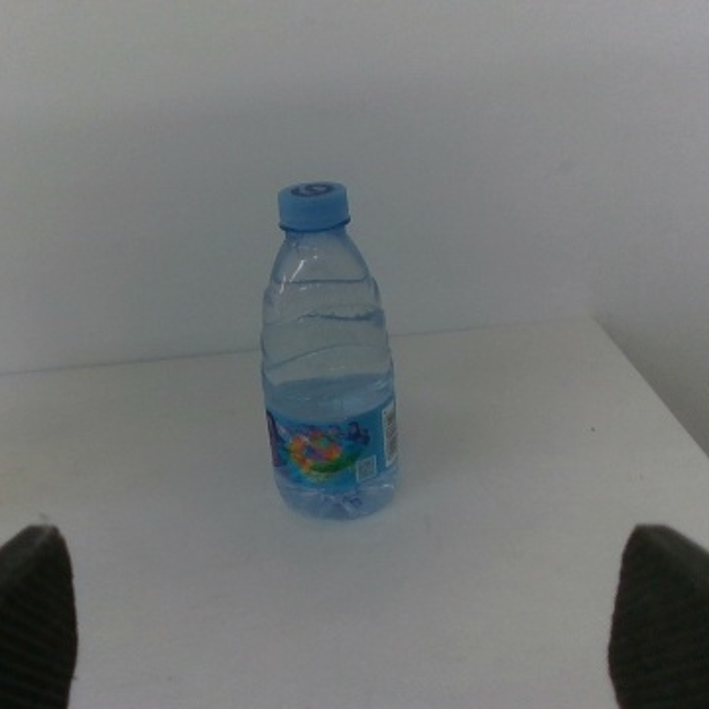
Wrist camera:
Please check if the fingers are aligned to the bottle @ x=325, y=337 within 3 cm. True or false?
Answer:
false
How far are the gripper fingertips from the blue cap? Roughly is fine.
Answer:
29 cm
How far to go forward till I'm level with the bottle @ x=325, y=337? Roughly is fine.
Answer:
29 cm
